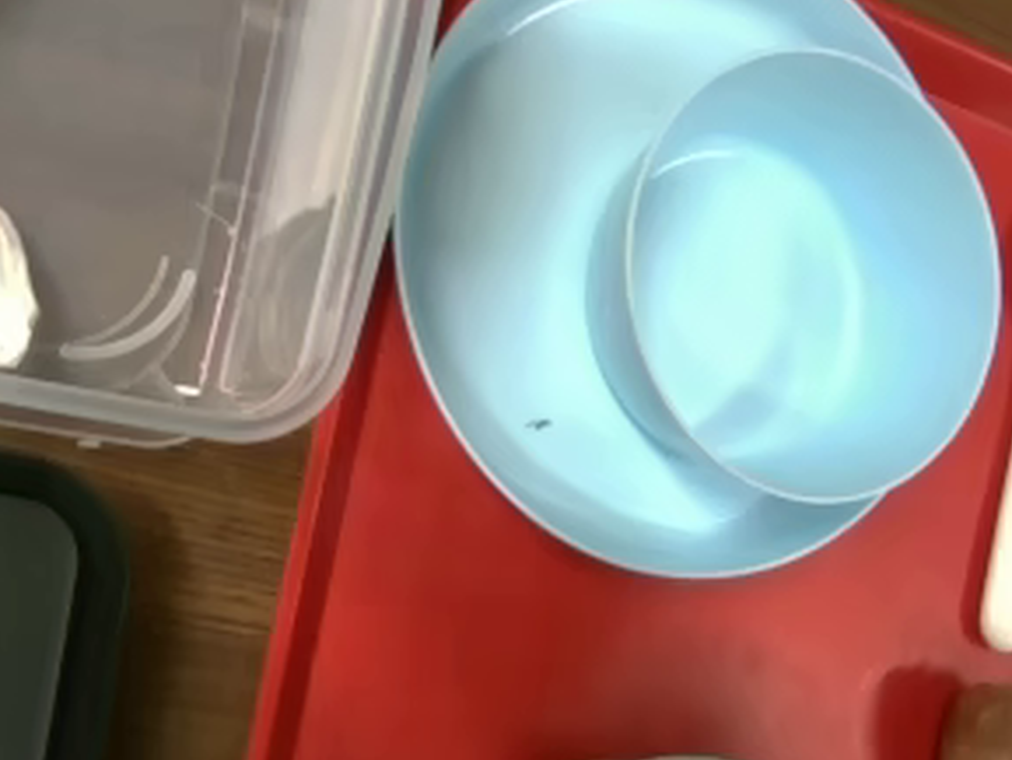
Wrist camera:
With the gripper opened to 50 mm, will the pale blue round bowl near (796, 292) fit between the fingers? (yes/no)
No.

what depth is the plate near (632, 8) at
The camera is 327 mm from the plate near (632, 8).

